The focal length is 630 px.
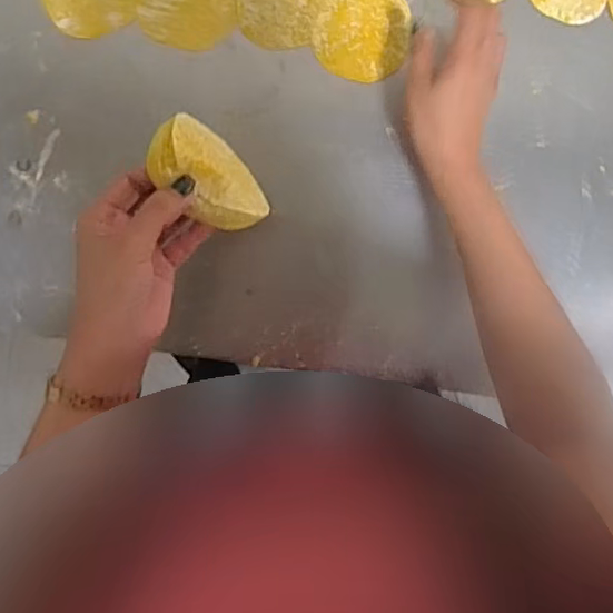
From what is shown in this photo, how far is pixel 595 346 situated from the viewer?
1.777 feet

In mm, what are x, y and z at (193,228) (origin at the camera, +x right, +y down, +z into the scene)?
(-74, -52, 420)

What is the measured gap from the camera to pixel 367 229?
54.6cm

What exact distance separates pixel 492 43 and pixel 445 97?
0.060m

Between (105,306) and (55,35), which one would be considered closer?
(105,306)

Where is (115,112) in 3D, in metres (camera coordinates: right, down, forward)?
(-0.157, -0.161, 0.526)

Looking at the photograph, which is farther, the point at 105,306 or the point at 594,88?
the point at 594,88

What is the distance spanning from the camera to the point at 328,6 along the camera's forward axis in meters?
0.513

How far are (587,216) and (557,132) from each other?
3.07 inches

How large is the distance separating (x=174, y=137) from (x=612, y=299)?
0.396m

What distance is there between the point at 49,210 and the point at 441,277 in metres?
0.330

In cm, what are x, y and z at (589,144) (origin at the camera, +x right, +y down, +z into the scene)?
(24.8, -14.2, 52.1)

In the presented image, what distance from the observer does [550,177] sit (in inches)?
20.65

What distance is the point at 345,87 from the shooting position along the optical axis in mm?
522

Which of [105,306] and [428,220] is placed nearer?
[105,306]

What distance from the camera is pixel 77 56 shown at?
0.519 meters

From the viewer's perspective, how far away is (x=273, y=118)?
1.746 ft

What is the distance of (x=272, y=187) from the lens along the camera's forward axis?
0.545m

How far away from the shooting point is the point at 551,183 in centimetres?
52.5

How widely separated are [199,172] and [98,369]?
5.15 inches

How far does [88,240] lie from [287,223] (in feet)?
0.630
